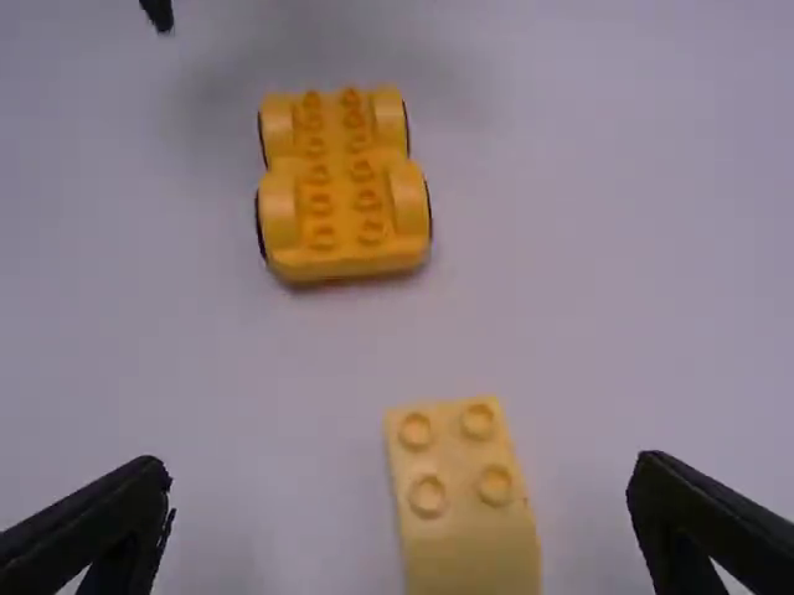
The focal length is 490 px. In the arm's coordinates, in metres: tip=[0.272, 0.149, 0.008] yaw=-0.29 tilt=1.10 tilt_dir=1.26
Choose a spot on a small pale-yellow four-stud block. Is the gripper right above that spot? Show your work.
Small pale-yellow four-stud block: pixel (472, 546)
Going straight down, the gripper lands at: (399, 511)
Offset right in the picture: about 0.016 m
Offset up in the picture: about -0.007 m
Picture right, in the arm's axes = (cos(yaw), sin(yaw)) = (cos(-0.29), sin(-0.29)) = (0.958, -0.286)
Picture up, in the arm's axes = (-sin(yaw), cos(yaw)) = (0.286, 0.958)
Move = offset right * picture right + offset up * picture up = 0.016 * (0.958, -0.286) + (-0.007) * (0.286, 0.958) = (0.013, -0.011) m
Target = tip + move = (0.272, 0.149) + (0.013, -0.011) = (0.285, 0.138) m
Distance to move = sqrt(0.013^2 + (-0.011)^2) = 0.017 m
Lined up (within 0.02 m)? 0.017 < 0.02, so yes
